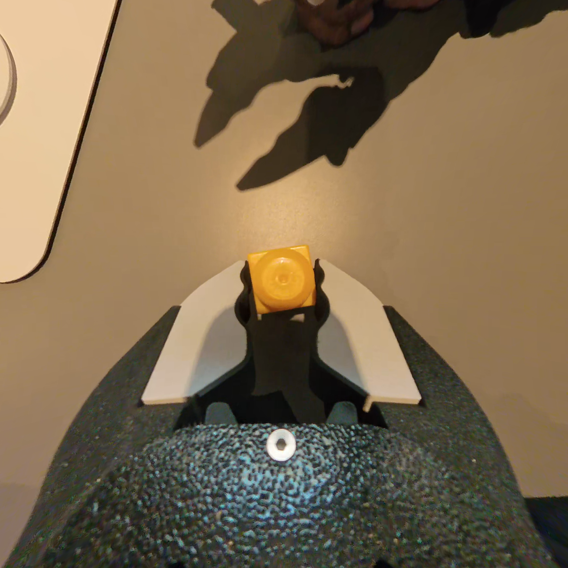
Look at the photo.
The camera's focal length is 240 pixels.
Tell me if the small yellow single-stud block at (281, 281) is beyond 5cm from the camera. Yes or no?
yes
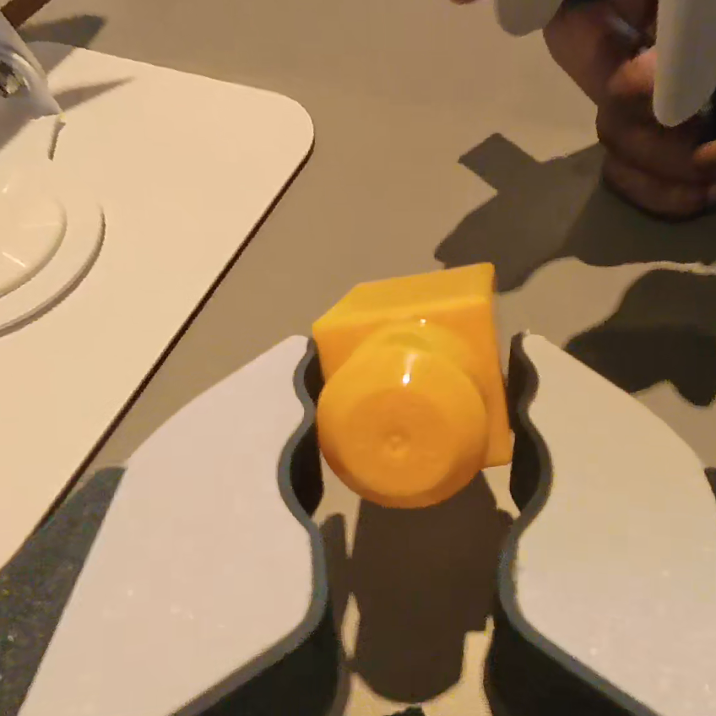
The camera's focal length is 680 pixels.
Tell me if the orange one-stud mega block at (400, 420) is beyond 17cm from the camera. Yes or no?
no
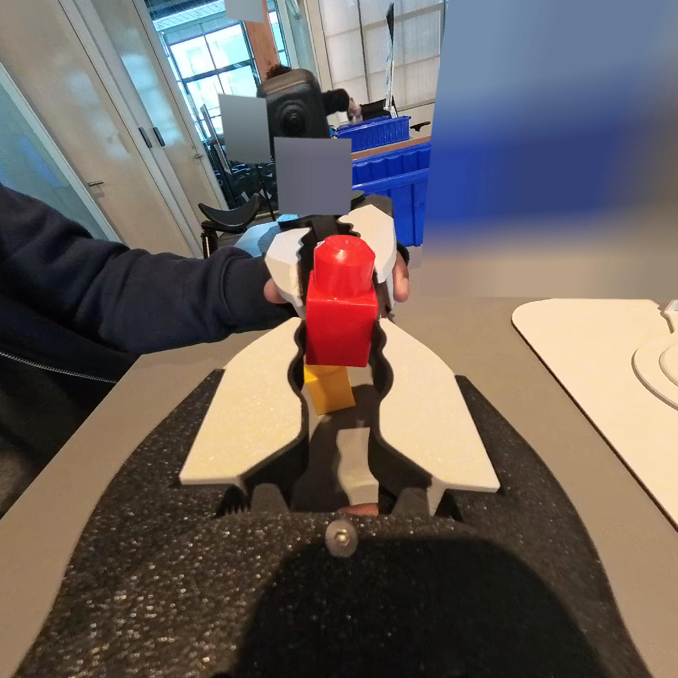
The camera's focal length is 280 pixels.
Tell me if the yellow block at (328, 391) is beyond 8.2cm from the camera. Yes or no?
yes
